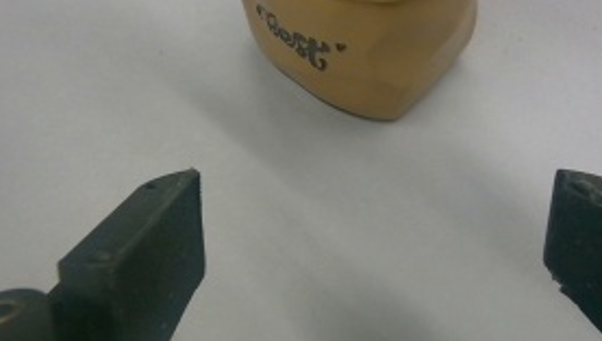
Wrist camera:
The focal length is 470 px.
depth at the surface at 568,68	0.175 metres
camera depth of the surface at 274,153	0.171 metres
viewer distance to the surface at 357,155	0.167 metres
